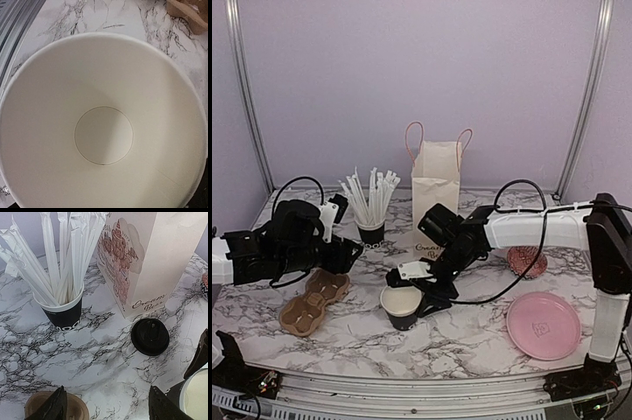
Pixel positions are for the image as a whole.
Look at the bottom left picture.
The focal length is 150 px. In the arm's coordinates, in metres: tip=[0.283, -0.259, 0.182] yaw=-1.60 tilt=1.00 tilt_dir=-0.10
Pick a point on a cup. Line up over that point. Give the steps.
Cup: at (200, 394)
Going straight down, the gripper lands at: (98, 399)
Offset right in the picture ≈ 0.139 m
Offset up in the picture ≈ -0.011 m, ignoring height (the point only appears above the landing spot because of the viewpoint)
Picture right, in the arm's axes = (cos(yaw), sin(yaw)) = (cos(-1.60), sin(-1.60)) = (-0.029, -1.000)
Picture up, in the arm's axes = (-sin(yaw), cos(yaw)) = (1.000, -0.029)
Move = offset right × picture right + offset up × picture up = 0.139 × (-0.029, -1.000) + (-0.011) × (1.000, -0.029) = (-0.015, -0.139) m
Goal = tip + move = (0.283, -0.259) + (-0.015, -0.139) = (0.268, -0.398) m
Distance to move = √((-0.015)² + (-0.139)²) = 0.140 m
Already lined up (within 0.02 m)? 0.140 ≥ 0.02, so no
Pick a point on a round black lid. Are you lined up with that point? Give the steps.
Round black lid: at (150, 336)
Going straight down, the gripper lands at: (98, 399)
Offset right in the picture ≈ 0.107 m
Offset up in the picture ≈ 0.121 m
Picture right, in the arm's axes = (cos(yaw), sin(yaw)) = (cos(-1.60), sin(-1.60)) = (-0.029, -1.000)
Picture up, in the arm's axes = (-sin(yaw), cos(yaw)) = (1.000, -0.029)
Move = offset right × picture right + offset up × picture up = 0.107 × (-0.029, -1.000) + 0.121 × (1.000, -0.029) = (0.118, -0.111) m
Goal = tip + move = (0.283, -0.259) + (0.118, -0.111) = (0.401, -0.370) m
Distance to move = √(0.118² + (-0.111)²) = 0.162 m
Lined up (within 0.02 m)? 0.162 ≥ 0.02, so no
